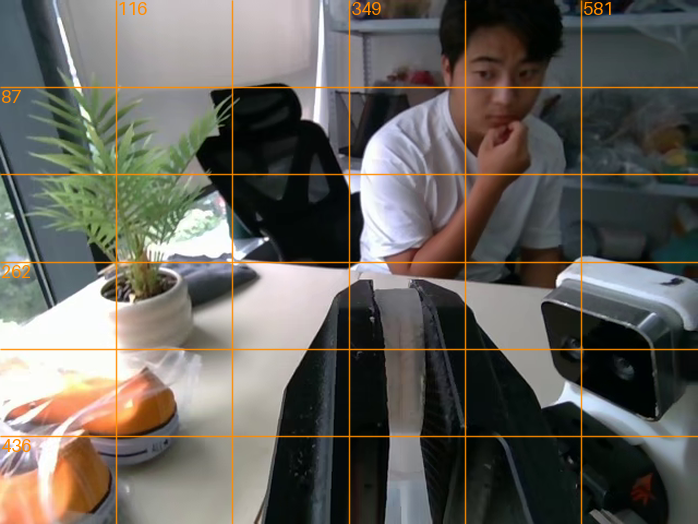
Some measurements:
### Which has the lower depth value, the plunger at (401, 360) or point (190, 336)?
the plunger at (401, 360)

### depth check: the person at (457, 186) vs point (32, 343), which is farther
the person at (457, 186)

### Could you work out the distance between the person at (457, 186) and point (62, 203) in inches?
approximately 26.8in

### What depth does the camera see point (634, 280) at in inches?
approximately 5.4in

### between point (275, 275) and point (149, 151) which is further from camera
point (275, 275)

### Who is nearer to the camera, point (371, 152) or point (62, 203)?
point (62, 203)

